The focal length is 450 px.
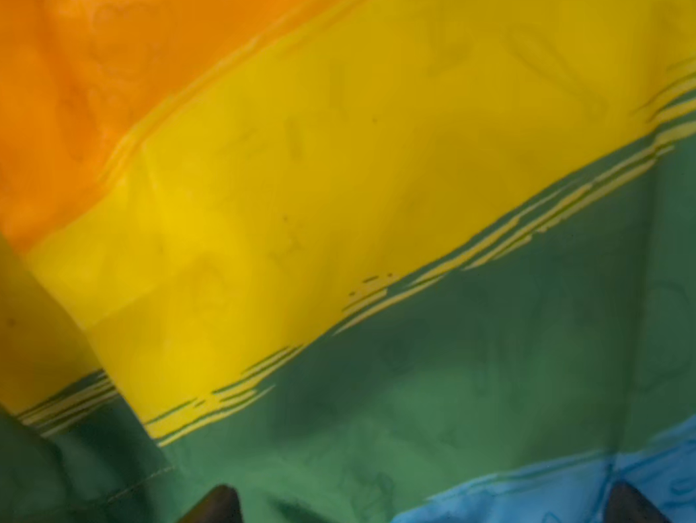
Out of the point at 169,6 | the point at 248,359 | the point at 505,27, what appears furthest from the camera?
the point at 248,359

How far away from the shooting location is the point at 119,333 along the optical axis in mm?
138

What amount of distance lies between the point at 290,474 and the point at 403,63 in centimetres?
10.5

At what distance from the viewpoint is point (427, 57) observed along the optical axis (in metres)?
0.09

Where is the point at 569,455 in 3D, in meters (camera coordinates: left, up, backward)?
(-0.053, -0.044, -0.100)

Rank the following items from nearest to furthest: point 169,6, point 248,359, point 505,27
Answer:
point 505,27
point 169,6
point 248,359

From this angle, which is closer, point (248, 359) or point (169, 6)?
point (169, 6)

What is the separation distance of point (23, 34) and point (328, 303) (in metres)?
0.09

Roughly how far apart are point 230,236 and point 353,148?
38mm

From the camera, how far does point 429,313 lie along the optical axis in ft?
0.35

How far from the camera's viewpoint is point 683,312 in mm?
85

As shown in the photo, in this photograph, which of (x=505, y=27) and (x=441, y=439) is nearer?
(x=505, y=27)

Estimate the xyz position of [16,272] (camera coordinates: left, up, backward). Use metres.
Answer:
(0.092, -0.003, -0.145)

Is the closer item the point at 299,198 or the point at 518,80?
the point at 518,80

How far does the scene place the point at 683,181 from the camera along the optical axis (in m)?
0.08

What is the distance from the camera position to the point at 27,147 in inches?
4.99

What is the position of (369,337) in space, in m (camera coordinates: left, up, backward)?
(-0.006, -0.018, -0.113)

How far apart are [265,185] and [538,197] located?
0.206 feet

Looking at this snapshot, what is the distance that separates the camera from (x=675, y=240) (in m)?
0.08

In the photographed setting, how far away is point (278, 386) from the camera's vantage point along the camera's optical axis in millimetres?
125

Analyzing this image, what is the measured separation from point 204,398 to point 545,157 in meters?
0.11

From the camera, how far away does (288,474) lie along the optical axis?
130mm
